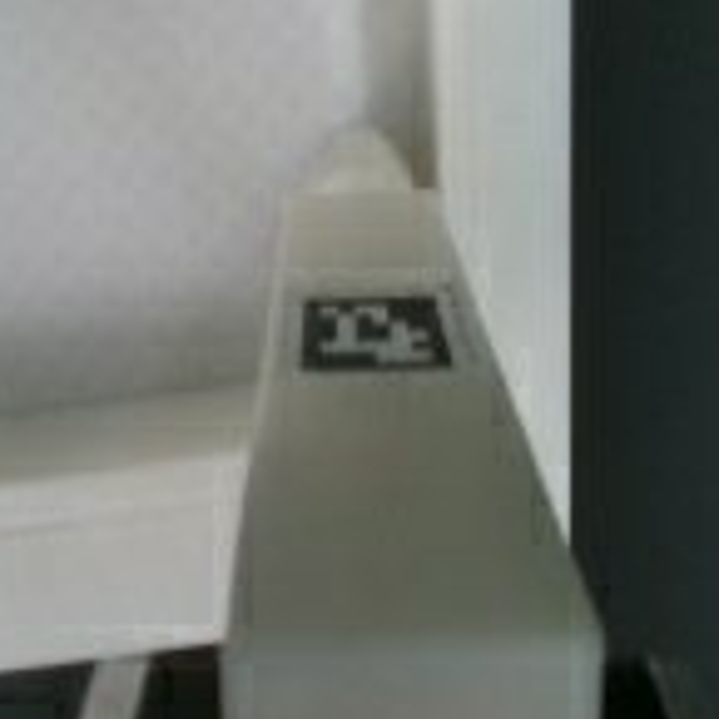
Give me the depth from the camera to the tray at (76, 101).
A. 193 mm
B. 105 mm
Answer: A
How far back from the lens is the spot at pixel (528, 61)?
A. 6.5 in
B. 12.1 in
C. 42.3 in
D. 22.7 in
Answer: A
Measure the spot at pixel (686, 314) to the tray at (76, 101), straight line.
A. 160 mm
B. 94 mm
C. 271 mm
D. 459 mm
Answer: A
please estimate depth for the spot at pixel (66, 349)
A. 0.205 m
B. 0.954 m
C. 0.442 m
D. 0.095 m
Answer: A
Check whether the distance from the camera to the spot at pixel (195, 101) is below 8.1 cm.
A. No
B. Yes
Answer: A
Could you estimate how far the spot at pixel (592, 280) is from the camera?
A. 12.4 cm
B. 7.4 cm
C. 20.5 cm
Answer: C
